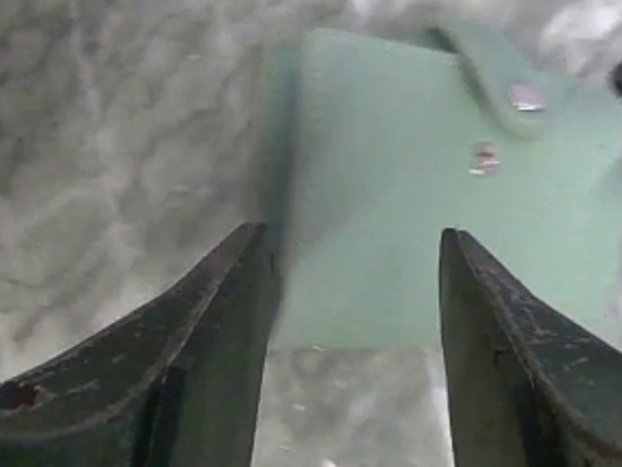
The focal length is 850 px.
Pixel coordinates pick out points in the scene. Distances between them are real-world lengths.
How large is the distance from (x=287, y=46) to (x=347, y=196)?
0.141 feet

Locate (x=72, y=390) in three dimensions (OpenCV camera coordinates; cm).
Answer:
(-2.2, 1.4, 8.1)

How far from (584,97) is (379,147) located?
71 mm

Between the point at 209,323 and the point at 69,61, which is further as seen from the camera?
the point at 69,61

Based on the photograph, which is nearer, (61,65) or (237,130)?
(61,65)

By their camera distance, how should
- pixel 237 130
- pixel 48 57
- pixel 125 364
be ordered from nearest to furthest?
pixel 125 364 → pixel 48 57 → pixel 237 130

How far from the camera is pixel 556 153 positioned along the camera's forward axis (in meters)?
0.22

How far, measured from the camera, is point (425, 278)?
21.3 centimetres

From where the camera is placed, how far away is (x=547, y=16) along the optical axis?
250 millimetres

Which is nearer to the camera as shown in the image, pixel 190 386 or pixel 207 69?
pixel 190 386

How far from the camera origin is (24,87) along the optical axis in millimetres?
182

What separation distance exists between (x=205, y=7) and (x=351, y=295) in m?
0.08

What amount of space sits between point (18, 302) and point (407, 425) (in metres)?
0.11

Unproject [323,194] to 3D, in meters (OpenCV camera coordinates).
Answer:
(0.003, -0.009, 0.196)

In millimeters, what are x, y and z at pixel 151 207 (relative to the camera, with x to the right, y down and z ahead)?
(-36, -6, 197)

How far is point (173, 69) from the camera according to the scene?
7.77 inches

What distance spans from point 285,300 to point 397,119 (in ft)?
0.17

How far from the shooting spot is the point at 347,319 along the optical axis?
20.8cm

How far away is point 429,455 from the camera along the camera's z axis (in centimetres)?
23.8

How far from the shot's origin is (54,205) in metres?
0.19

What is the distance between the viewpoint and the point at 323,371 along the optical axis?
221 mm

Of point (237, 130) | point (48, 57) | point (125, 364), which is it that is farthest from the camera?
point (237, 130)
